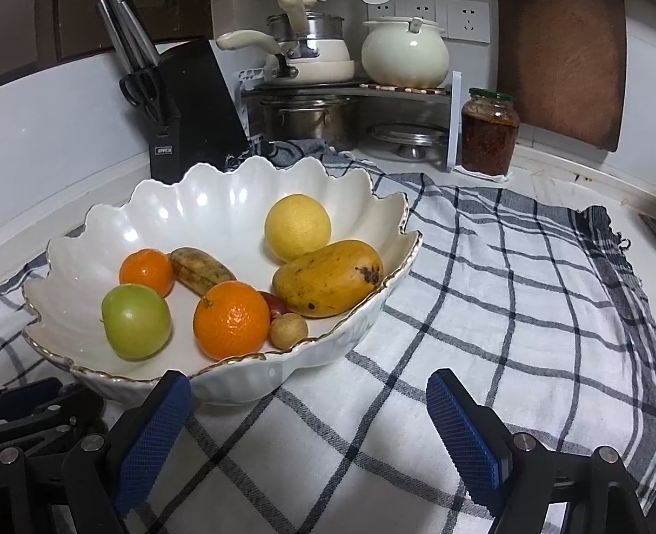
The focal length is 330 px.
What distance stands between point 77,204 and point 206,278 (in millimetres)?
337

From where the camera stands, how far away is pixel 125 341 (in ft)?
0.551

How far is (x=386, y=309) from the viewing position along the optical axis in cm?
24.2

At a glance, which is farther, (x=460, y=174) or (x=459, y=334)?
(x=460, y=174)

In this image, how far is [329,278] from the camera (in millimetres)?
202

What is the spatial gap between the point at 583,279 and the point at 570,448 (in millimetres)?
192

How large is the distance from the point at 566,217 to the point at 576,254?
0.110m

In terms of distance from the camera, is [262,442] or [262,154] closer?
[262,442]

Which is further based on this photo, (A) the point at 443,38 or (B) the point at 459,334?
(A) the point at 443,38

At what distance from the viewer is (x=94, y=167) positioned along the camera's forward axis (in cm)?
40.5

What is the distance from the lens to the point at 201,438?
6.09 inches

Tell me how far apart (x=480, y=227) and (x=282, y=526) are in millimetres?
344

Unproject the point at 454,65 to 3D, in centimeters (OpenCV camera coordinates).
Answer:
(26.0, -40.7, 55.0)

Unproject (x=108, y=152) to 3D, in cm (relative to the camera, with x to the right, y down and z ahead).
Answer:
(-34.1, -18.4, 42.0)

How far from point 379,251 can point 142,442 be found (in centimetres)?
19.8

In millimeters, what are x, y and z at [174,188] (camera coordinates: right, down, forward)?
(-159, -83, 315)

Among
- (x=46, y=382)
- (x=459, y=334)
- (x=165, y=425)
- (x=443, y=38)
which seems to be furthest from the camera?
(x=443, y=38)

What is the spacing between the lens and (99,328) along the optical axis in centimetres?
19.8

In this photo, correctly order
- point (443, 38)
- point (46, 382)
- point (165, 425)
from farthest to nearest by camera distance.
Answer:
point (443, 38)
point (46, 382)
point (165, 425)

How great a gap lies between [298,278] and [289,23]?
1.696 feet

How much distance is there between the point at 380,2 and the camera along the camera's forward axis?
45.7 centimetres

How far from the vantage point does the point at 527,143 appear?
0.567 m

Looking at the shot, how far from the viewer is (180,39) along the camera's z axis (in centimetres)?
51.5
